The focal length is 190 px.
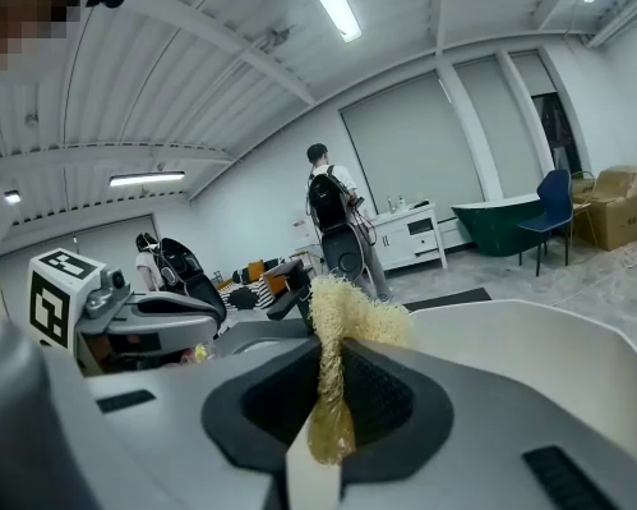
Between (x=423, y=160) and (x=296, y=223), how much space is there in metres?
2.214

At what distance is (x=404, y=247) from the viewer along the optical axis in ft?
7.468

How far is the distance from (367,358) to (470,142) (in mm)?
3187

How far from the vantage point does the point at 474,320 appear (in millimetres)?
190

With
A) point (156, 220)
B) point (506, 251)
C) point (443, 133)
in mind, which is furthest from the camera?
point (156, 220)

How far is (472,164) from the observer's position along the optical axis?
2066 millimetres

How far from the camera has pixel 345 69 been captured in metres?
1.992

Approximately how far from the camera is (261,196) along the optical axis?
3506mm

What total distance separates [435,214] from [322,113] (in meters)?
2.389

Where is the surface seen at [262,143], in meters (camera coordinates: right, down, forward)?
(-1.067, -2.034, 3.196)

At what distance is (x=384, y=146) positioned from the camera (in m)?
2.507

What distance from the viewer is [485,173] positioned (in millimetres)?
1919

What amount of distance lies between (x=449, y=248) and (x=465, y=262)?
457 mm

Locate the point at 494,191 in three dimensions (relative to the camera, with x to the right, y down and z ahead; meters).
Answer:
(2.391, -0.854, 1.929)

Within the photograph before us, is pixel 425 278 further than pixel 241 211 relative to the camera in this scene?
No

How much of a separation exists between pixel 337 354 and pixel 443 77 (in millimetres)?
3474

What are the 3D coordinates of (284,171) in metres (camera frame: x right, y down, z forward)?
(-0.620, -1.449, 3.193)

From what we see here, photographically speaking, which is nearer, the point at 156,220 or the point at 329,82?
the point at 329,82

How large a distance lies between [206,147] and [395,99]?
3.188m

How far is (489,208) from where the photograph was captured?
1.564 m

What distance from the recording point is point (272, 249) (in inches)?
146.23

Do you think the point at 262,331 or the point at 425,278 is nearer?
the point at 262,331

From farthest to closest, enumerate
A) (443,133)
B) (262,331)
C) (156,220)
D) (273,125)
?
(156,220)
(273,125)
(443,133)
(262,331)
